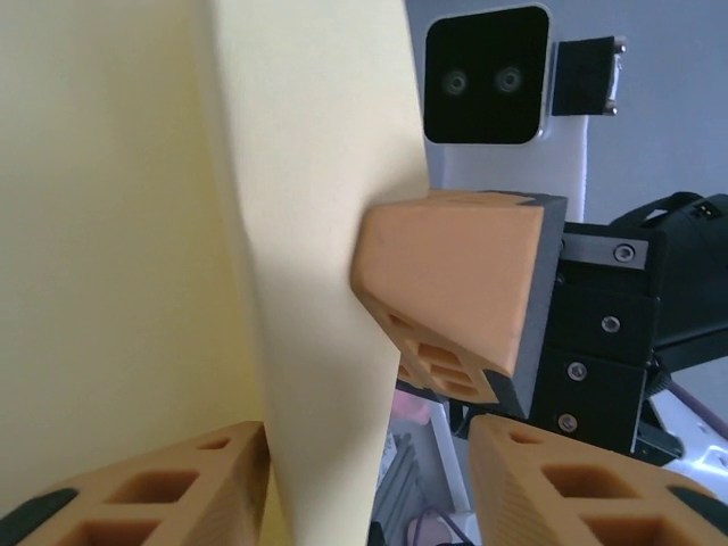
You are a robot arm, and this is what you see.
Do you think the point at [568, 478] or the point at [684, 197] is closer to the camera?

The point at [568, 478]

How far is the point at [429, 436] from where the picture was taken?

About 0.805 metres

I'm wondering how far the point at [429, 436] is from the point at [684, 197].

About 0.692 metres

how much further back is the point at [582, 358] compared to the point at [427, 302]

About 0.051 metres

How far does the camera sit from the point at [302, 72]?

About 0.067 metres

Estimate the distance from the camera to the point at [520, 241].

About 0.080 metres

